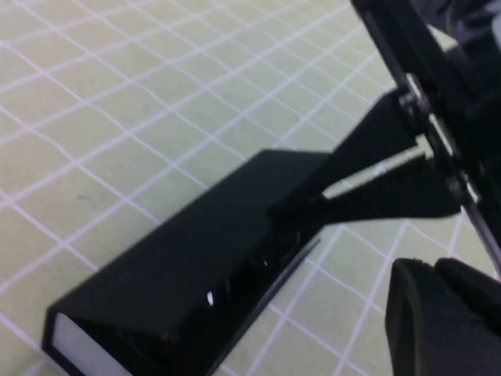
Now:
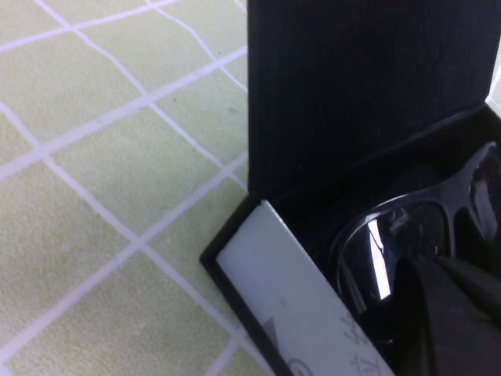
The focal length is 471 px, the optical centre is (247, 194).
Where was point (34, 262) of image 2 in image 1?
out of view
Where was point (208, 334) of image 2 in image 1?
[29, 358]
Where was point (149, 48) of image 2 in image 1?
[18, 161]
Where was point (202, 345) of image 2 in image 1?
[24, 365]
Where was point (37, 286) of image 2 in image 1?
out of view
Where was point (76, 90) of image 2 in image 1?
out of view
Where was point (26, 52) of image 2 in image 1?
out of view
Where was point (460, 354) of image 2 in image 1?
on the gripper
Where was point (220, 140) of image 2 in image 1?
[65, 222]
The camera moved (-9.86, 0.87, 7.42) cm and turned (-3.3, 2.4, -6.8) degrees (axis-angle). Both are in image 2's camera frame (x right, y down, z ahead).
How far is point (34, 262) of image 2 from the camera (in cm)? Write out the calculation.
Same point in image 1: out of view, so can't triangulate
Depth ≈ 12.0 cm
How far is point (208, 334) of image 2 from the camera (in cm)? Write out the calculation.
Same point in image 1: (29, 358)
Lens distortion: small
With the camera's turn undone = (29, 358) rotated by (3.3, -2.4, 6.8) degrees = (-8, 303)
Parallax in x = -8 - 208 = -216 px
Pixels from centre = -8 - 247 = -255 px
Depth = (focal length × move right - pixels from centre × move ahead) / parallax = (471 × (-9.86) - (-255) × 7.42) / (-216) = (-4644.06 - (-1892.1)) / (-216) = -2751.96 / (-216) = 12.7 cm
